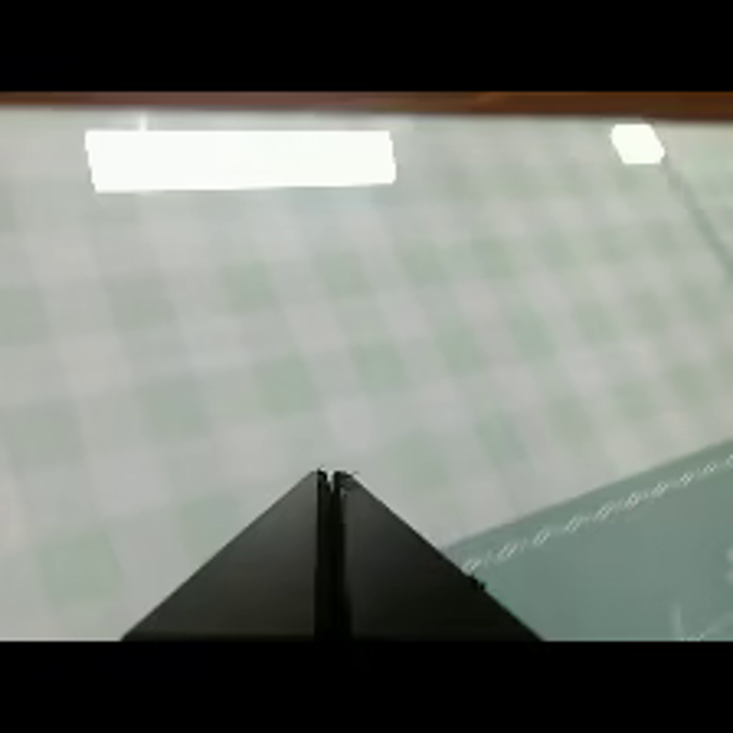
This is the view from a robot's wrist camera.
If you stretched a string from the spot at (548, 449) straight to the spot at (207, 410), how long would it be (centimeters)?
26.6
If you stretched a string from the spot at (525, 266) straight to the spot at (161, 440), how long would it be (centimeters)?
35.7
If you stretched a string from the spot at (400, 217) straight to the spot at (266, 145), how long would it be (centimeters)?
11.9
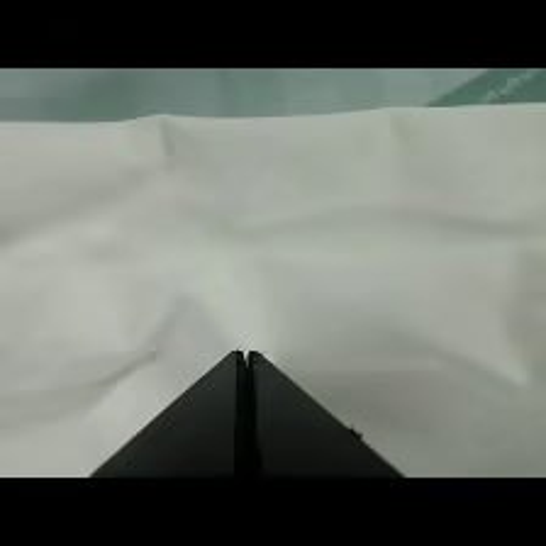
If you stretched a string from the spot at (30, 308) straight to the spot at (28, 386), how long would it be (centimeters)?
2.9
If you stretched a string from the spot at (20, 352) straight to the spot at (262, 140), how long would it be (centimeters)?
14.3
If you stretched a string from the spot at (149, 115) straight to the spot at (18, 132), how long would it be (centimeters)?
5.4
